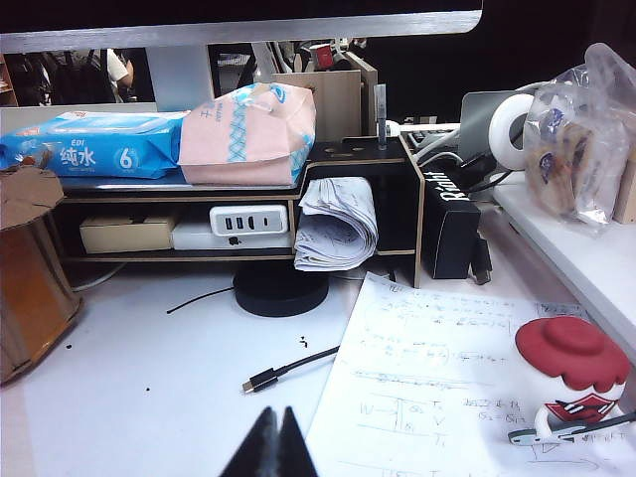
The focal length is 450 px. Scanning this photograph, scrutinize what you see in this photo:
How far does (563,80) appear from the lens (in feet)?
1.60

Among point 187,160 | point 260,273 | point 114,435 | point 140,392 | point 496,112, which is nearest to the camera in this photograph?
point 114,435

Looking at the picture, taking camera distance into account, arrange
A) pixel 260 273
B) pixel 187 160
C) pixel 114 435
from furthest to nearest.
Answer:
pixel 260 273 > pixel 187 160 > pixel 114 435

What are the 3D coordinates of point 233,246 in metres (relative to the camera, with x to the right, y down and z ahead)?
(-0.095, 0.010, 0.474)

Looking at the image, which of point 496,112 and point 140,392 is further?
point 496,112

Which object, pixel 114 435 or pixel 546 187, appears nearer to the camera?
pixel 114 435

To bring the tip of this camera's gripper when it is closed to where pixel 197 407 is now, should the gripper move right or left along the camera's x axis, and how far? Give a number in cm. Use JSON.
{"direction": "left", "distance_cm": 8.5}

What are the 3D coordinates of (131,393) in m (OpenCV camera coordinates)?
(-0.150, 0.121, 0.354)

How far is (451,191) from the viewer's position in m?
0.51

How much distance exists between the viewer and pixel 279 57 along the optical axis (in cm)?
72.4

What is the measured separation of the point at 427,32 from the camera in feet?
1.47

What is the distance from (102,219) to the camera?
0.48m

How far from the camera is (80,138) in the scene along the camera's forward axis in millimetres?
453

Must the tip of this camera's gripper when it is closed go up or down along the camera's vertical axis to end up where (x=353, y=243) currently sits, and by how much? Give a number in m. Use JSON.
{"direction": "up", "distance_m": 0.031}

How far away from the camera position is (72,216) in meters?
0.49

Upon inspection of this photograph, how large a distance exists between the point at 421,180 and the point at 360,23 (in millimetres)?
164

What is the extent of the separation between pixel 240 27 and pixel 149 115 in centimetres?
16.0

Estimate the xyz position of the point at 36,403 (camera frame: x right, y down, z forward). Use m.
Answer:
(-0.220, 0.128, 0.346)

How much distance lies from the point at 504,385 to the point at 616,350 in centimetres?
9.1

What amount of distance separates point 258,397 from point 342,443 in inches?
2.99

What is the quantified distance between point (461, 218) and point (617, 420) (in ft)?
0.72

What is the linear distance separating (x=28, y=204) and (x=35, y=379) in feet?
0.48

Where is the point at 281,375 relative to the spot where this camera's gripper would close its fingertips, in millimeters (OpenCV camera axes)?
(-24, 72, 263)

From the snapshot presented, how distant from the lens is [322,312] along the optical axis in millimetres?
444

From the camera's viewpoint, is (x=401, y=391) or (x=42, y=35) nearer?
(x=401, y=391)

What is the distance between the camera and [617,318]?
337 mm

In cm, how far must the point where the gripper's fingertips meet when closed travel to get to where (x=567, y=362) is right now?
23.6
